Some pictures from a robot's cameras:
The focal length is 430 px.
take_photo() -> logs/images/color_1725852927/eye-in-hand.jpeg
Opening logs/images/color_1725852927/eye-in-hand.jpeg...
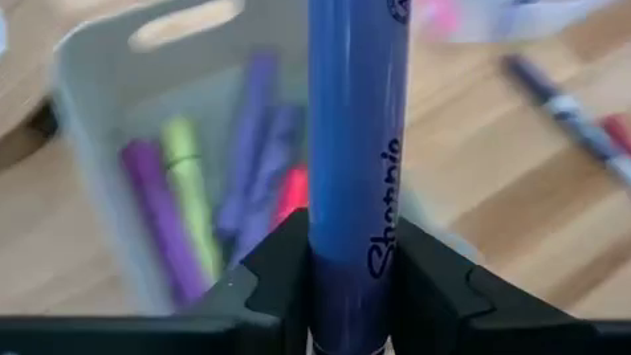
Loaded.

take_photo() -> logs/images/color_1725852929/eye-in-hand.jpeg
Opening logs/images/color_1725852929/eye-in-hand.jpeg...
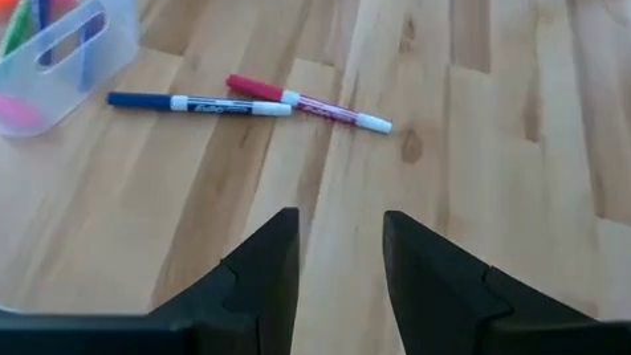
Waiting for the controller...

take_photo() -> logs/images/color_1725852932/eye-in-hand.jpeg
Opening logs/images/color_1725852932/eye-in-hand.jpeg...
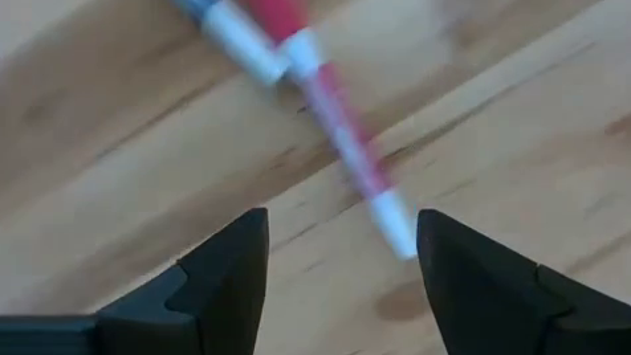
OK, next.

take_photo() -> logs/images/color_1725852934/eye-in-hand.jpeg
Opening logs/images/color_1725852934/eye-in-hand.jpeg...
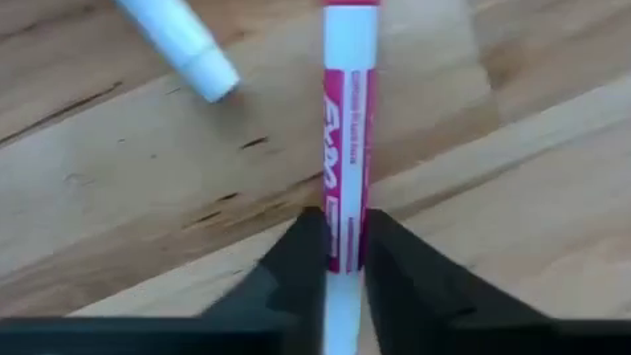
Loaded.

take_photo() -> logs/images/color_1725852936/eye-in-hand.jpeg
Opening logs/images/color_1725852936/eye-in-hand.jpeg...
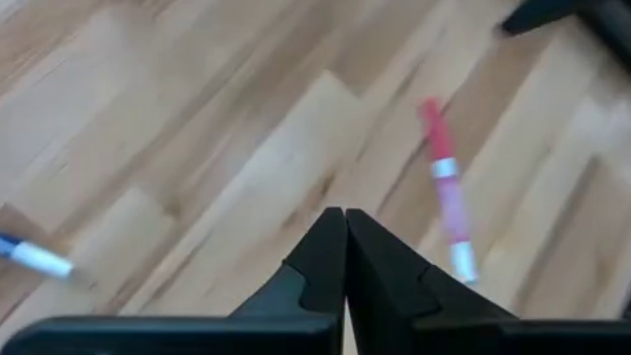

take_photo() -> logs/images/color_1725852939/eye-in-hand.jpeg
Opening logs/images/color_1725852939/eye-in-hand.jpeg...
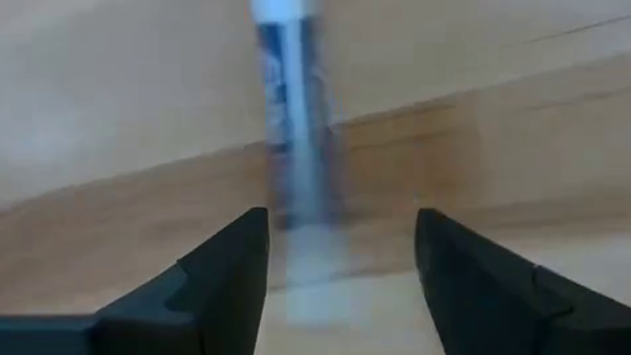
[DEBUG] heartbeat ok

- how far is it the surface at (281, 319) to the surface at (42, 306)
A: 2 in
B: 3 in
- B
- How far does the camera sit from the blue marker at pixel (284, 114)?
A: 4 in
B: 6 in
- A
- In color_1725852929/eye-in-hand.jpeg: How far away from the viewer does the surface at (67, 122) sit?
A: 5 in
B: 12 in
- B
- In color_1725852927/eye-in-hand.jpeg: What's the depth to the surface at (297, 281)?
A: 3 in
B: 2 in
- A
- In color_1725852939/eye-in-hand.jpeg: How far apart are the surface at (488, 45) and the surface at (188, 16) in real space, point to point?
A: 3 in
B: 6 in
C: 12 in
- A
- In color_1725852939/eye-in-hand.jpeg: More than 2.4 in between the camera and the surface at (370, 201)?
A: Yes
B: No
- A
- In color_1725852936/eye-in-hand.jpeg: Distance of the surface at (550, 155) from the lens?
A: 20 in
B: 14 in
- B
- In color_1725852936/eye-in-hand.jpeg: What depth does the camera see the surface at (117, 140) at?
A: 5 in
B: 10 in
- B
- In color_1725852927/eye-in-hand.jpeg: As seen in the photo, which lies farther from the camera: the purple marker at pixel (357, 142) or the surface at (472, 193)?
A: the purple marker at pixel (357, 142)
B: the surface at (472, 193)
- B
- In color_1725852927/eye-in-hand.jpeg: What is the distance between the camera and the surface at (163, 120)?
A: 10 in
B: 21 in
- A
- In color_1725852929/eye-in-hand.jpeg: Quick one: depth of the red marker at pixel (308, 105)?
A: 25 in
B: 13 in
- B
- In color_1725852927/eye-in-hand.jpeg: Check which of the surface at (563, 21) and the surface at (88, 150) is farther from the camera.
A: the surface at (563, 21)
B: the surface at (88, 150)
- A
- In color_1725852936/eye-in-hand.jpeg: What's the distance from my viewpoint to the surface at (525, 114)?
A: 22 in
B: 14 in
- B
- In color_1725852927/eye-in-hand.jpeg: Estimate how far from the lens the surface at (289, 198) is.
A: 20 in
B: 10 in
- B
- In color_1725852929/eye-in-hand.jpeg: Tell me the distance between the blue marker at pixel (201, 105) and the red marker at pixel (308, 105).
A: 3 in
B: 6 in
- A
